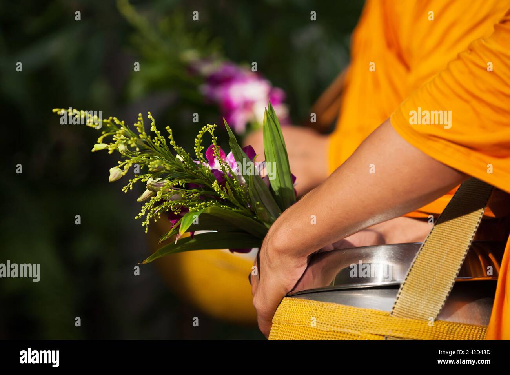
Question: Guess how far the yellow woven strap at pixel column 358, row 324 is from the lens.
Answer: 791 mm

Question: distance from camera to the green leaf at pixel column 207, row 244?
Answer: 933 mm

Question: Can you estimate how far the yellow woven strap at pixel column 358, row 324 is from the point at column 469, row 210?
Answer: 159 mm

